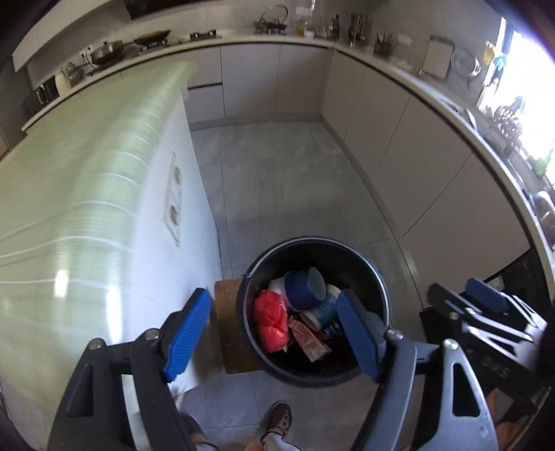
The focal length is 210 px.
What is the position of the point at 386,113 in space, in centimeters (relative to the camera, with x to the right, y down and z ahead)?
(66.7, -70.8, 93.2)

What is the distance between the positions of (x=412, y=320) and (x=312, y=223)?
82.4cm

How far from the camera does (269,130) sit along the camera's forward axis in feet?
5.47

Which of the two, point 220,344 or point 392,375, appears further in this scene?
point 220,344

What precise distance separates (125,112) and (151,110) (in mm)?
57

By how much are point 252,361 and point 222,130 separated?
1751 mm

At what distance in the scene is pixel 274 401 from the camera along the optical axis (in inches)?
28.72

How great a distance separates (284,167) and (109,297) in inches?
56.64

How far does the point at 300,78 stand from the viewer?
1380 millimetres

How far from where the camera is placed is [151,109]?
0.772 ft

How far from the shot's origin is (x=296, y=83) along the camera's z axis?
142.6cm

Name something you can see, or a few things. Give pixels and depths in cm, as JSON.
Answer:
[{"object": "blue-and-white cup", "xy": [321, 312], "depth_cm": 40.6}, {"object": "red wrapper", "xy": [309, 342], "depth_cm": 36.8}]

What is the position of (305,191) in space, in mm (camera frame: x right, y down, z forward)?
(222, -289, 1327)

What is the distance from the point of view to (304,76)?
1.36m

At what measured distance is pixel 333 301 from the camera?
0.41m

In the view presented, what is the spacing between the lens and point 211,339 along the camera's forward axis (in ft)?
1.45

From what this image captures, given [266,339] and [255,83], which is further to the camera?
[255,83]

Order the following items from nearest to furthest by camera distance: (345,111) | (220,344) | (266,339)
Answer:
1. (266,339)
2. (220,344)
3. (345,111)
